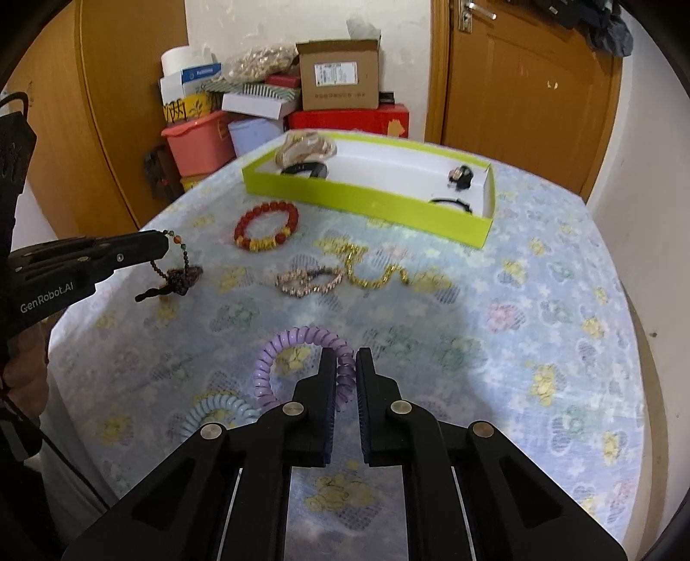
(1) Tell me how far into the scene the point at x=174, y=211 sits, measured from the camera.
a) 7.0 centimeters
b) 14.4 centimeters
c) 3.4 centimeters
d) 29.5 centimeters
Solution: d)
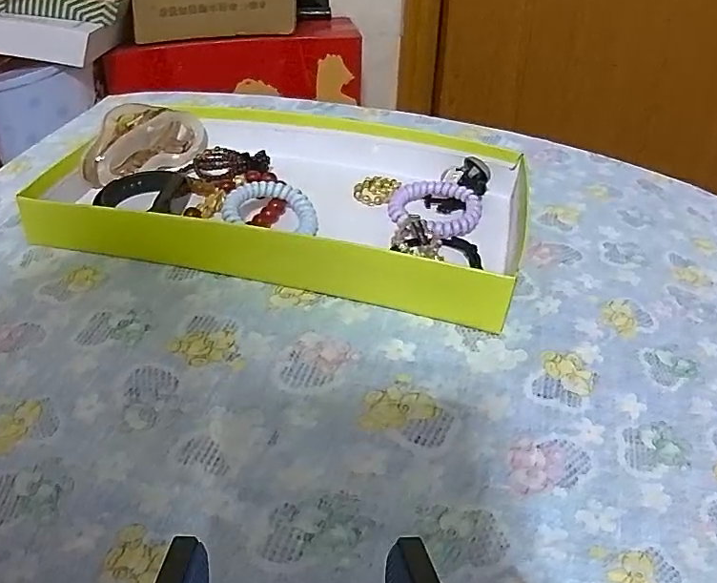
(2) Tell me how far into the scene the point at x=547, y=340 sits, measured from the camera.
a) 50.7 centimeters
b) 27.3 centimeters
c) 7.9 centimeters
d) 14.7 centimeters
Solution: b)
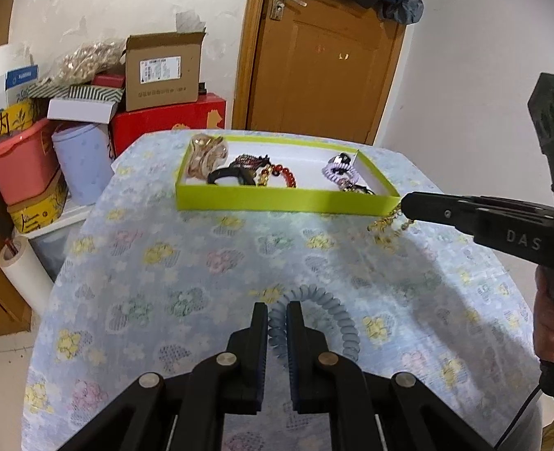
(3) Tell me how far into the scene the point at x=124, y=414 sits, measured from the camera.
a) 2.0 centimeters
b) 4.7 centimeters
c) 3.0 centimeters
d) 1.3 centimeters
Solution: b)
